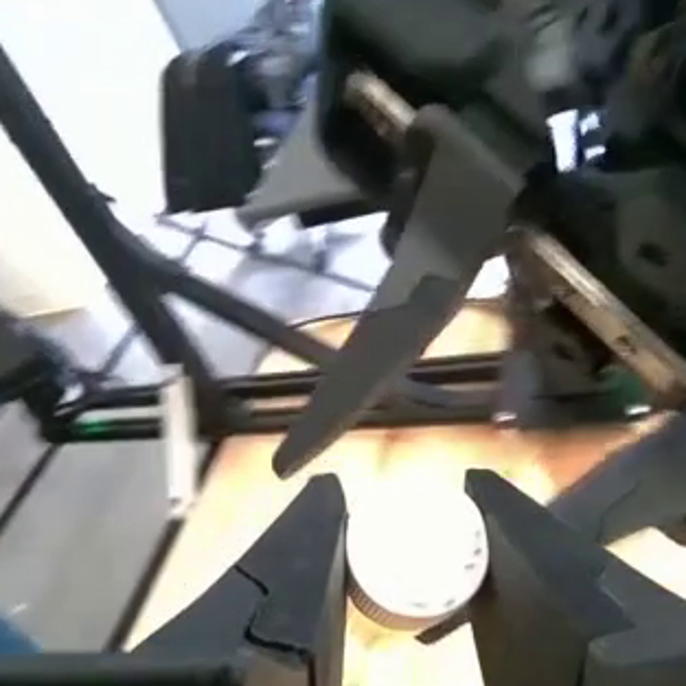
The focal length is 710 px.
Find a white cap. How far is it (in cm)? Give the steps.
Position in the image: (415, 546)
Endpoints: (413, 507), (423, 627)
Apparent span = sqrt((423 - 413)^2 + (627 - 507)^2) = 120 px
Real span ≈ 1.4 cm
Depth = focal length * real span / apparent span = 710 * 1.4 / 120 = 8.3 cm
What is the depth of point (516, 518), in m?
0.088
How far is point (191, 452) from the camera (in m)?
0.715
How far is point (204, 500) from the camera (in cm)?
70.0
